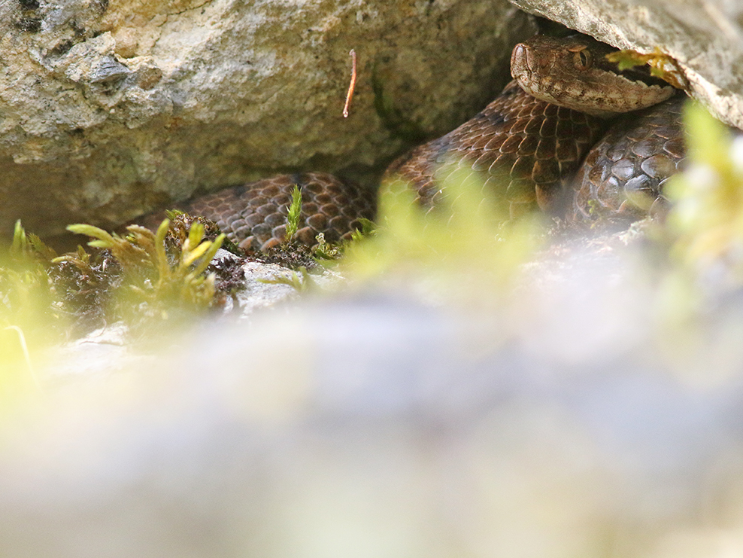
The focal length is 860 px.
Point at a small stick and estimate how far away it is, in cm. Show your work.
Location: (352, 83)
Endpoints: (347, 118), (353, 50)
Span in pixels = √((353 - 347)² + (118 - 50)²) = 68 px
Actual span ≈ 1.5 cm
Depth = focal length · actual span / span in pixels = 860 · 1.5 / 68 = 19.0 cm
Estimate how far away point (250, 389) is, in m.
0.106
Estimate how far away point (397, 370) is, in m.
0.105
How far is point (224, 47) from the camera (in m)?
0.183
